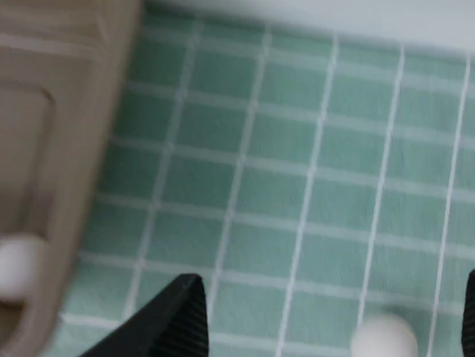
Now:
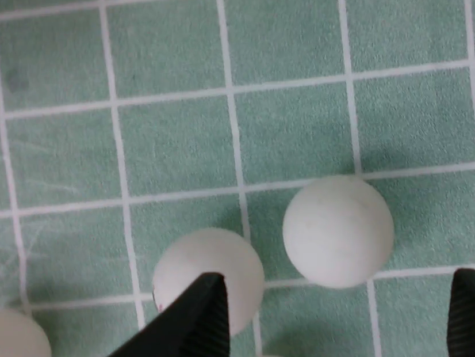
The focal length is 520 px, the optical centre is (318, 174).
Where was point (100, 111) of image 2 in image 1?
hidden
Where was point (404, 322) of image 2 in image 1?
out of view
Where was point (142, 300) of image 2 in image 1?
out of view
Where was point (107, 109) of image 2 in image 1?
hidden
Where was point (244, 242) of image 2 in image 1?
out of view
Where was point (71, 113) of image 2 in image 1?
hidden
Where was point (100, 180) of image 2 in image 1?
out of view
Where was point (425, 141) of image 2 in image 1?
out of view
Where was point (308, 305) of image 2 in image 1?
out of view
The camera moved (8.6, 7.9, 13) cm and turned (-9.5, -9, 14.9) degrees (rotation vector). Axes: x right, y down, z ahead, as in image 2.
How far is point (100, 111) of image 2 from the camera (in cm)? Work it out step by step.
Same point in image 1: hidden, so can't triangulate
Estimated depth ≈ 21.4 cm
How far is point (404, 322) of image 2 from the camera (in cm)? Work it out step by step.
Same point in image 1: out of view, so can't triangulate
Estimated depth ≈ 20.8 cm
